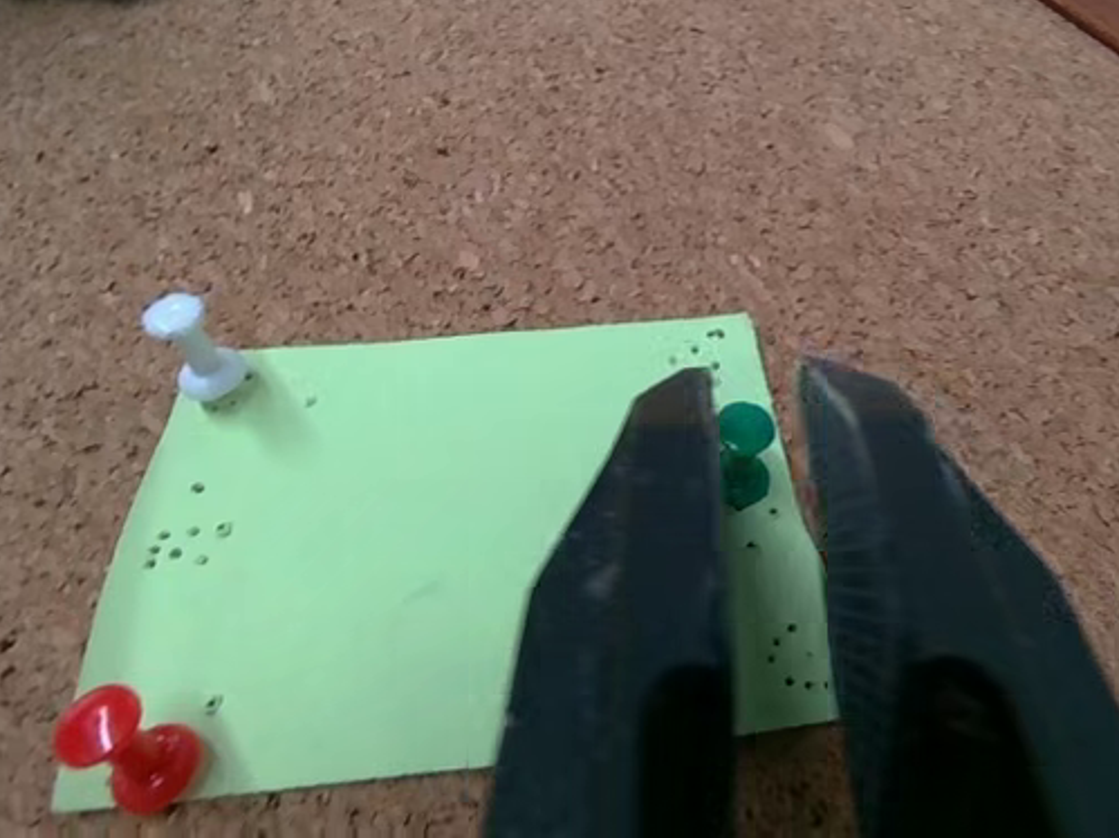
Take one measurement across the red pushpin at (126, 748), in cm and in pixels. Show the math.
Physical span ~ 1.3 cm
Endpoints: (67, 709), (185, 787)
Apparent span = sqrt((185 - 67)**2 + (787 - 709)**2) = 141 px
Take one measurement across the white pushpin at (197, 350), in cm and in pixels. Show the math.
Physical span ~ 1.4 cm
Endpoints: (164, 295), (224, 395)
Apparent span = sqrt((224 - 164)**2 + (395 - 295)**2) = 117 px
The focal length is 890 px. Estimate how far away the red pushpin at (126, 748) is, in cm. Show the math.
Distance = focal length * physical span / apparent span = 890 * 1.3 / 141 = 8.2 cm
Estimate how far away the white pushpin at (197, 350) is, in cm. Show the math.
Distance = focal length * physical span / apparent span = 890 * 1.4 / 117 = 10.6 cm
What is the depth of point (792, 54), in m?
0.162
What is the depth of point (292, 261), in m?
0.126
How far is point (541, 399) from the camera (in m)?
0.114
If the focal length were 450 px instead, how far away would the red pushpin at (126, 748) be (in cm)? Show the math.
Distance = focal length * physical span / apparent span = 450 * 1.3 / 141 = 4.1 cm
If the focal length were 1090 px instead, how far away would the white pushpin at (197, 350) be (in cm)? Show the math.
Distance = focal length * physical span / apparent span = 1090 * 1.4 / 117 = 13.0 cm
